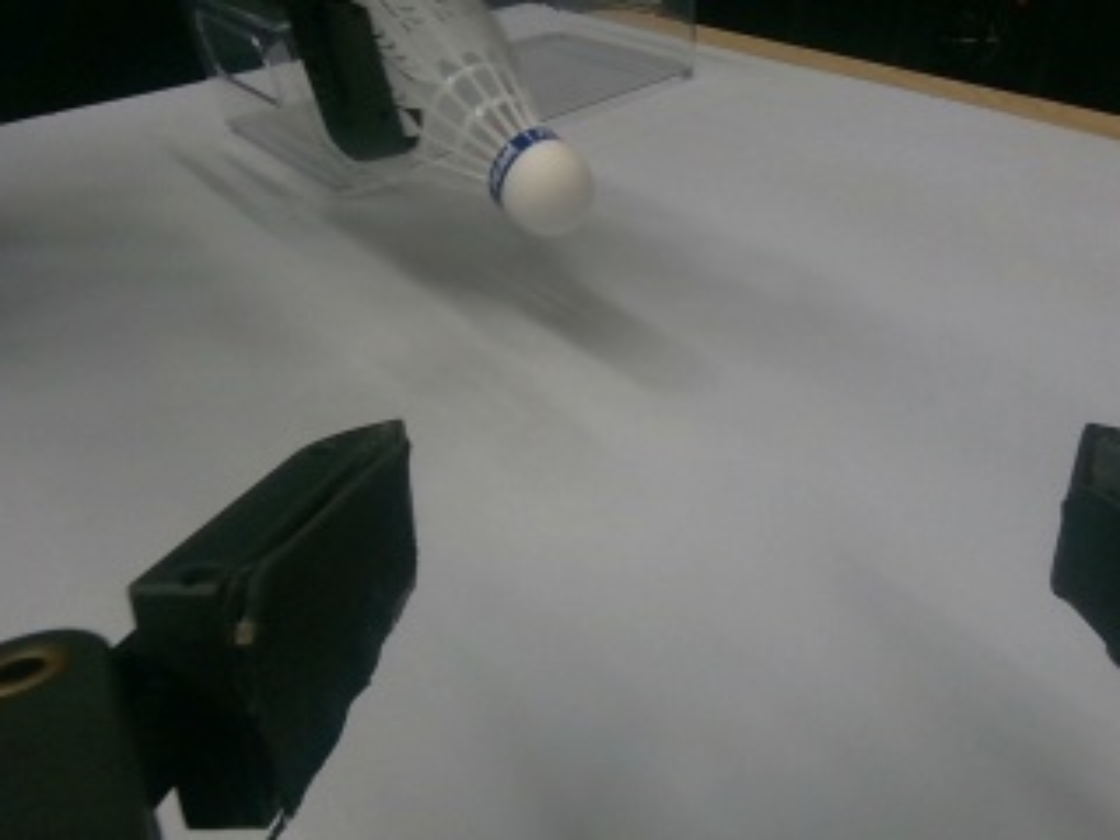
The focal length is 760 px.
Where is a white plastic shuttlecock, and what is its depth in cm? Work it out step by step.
Location: (460, 92)
Endpoints: (421, 144), (519, 82)
Span in pixels = √((519 - 421)² + (144 - 82)²) = 116 px
Real span ≈ 3.3 cm
Depth = focal length · real span / span in pixels = 760 · 3.3 / 116 = 21.6 cm
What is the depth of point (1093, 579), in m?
0.084
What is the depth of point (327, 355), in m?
0.270
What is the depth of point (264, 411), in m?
0.247
